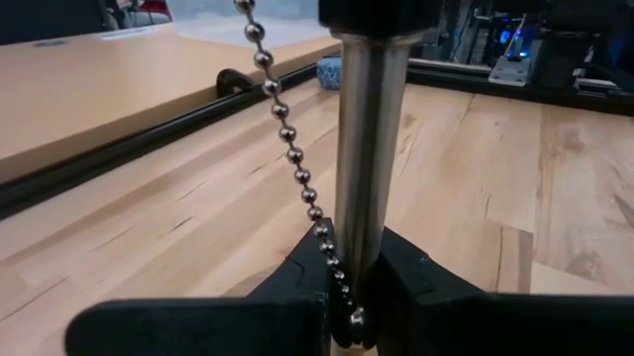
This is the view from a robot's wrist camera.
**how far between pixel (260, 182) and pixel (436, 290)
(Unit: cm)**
23.2 cm

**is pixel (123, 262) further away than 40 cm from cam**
no

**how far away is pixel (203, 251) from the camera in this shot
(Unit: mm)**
213 mm

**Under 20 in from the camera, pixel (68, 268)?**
yes

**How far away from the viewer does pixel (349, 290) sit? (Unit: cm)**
7.6 cm

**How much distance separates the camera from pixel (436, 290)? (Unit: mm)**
60 mm

